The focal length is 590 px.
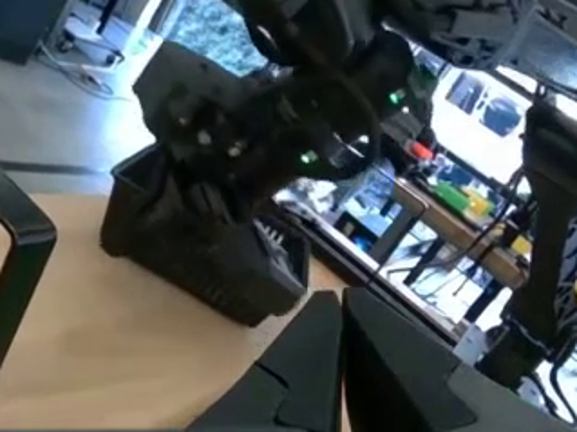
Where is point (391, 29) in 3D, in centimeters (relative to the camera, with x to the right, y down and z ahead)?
(5.6, -10.2, 31.9)

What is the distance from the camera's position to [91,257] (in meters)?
0.399

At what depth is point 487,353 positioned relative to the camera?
745 mm

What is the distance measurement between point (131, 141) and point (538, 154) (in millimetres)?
3197

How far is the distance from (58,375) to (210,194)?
0.123m

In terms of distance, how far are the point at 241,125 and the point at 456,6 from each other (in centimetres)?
13.0

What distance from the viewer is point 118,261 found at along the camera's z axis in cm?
41.7

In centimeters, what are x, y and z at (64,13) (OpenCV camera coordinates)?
(-134.2, -121.1, 347.2)

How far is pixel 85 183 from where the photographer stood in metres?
2.703

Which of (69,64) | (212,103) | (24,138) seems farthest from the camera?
(69,64)

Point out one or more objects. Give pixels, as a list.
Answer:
- black basket (216, 253)

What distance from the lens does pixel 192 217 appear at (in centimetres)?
33.9

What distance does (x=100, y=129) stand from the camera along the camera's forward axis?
334.8 centimetres

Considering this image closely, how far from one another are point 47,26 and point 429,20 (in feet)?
11.657

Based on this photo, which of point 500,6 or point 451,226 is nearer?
point 500,6

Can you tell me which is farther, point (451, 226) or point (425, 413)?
point (451, 226)

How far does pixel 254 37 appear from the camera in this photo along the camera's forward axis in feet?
0.937

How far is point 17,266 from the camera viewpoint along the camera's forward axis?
0.121m
